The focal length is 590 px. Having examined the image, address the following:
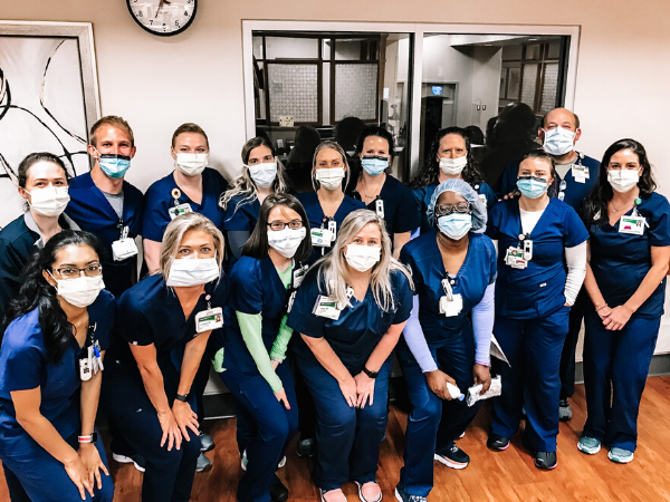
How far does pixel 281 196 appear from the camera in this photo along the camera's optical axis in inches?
91.6

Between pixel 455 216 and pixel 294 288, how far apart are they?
28.0 inches

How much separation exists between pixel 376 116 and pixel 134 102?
4.02ft

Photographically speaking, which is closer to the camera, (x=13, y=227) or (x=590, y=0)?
(x=13, y=227)

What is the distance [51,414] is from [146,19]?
5.91ft

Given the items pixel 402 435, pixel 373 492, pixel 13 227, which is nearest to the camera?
pixel 13 227

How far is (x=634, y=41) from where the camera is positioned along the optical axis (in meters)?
3.18

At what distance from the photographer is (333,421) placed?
239 cm

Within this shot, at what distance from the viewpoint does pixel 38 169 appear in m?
2.11

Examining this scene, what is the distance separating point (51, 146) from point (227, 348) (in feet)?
4.41

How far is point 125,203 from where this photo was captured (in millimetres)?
2552

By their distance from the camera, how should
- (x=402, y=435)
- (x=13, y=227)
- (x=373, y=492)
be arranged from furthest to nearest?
1. (x=402, y=435)
2. (x=373, y=492)
3. (x=13, y=227)

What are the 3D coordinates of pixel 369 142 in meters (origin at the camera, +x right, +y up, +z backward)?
(0.17, 0.53, -2.84)

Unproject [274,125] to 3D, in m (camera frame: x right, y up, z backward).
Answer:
(-0.31, 0.65, -3.03)

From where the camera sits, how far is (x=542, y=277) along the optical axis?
2.62 metres

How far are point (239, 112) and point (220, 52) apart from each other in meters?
0.29

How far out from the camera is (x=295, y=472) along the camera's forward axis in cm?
278

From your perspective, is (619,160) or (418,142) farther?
(418,142)

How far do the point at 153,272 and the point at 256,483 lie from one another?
97cm

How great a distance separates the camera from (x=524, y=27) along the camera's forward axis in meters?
3.10

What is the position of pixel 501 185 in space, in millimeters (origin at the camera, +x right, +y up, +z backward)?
(856, 335, -2983)

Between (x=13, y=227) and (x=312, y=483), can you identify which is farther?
(x=312, y=483)

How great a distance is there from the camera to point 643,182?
268 centimetres
